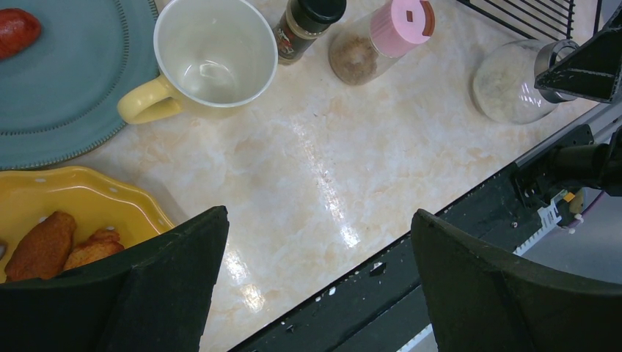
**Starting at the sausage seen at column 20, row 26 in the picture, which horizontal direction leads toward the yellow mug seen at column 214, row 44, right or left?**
Right.

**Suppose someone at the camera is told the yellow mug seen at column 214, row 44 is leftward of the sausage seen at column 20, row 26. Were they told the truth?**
No.

